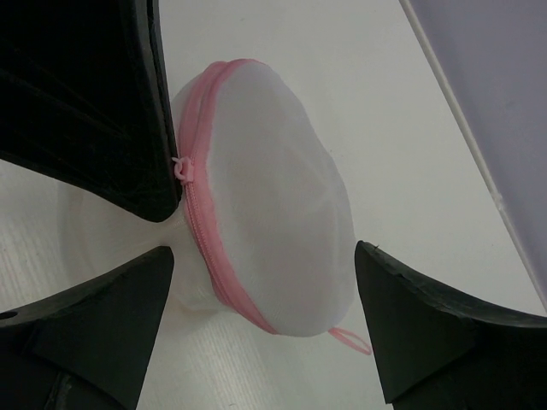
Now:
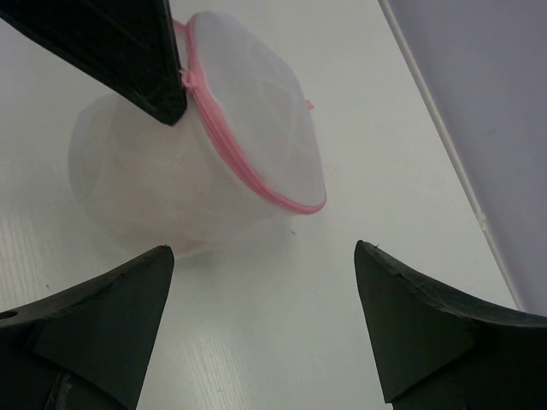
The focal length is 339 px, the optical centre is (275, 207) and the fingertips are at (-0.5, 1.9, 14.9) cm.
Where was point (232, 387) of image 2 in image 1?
[245, 399]
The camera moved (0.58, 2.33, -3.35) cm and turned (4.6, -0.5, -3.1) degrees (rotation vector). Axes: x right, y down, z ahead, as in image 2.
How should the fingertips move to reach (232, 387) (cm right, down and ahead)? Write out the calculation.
Same point in image 1: (245, 399)
Lens distortion: small
Corrected for the turn = (245, 399) rotated by (-4.6, 0.5, 3.1) degrees = (235, 435)
Disparity in y = 435 − 387 = 48 px
Pixels from centre = 435 − 207 = 228 px
Depth = (focal length × move down − pixels from centre × move ahead) ÷ disparity = (339 × 2.33 − 228 × (-3.35)) ÷ 48 = (789.87 − (-763.8)) ÷ 48 = 1553.67 ÷ 48 = 32.4 cm
Right of the camera ≈ -4.1 cm
Down from the camera ≈ 17.4 cm
Offset = (right, down, depth) − fingertips = (-4.1, 17.4, 32.4) − (-0.5, 1.9, 14.9) = (-3.6, 15.5, 17.5) cm
Would the fingertips close on that exact spot? no
